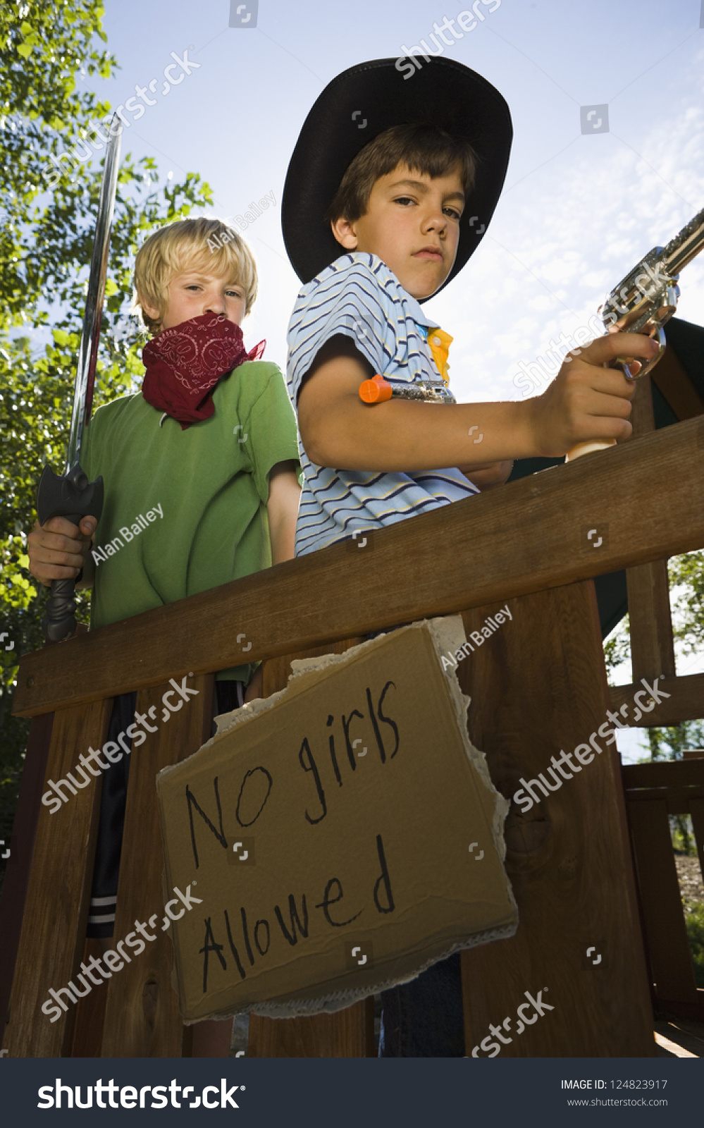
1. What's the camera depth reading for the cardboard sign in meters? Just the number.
1.14
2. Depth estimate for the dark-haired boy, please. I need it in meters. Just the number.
1.44
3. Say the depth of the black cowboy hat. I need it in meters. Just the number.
1.68
